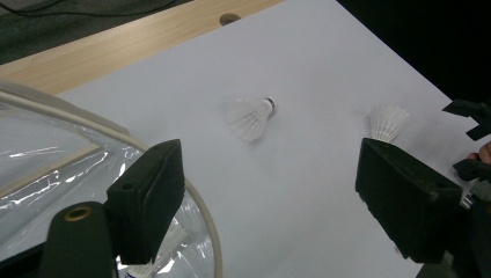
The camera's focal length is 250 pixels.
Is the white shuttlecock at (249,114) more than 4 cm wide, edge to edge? Yes.
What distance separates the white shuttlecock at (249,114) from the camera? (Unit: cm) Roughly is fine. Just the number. 39
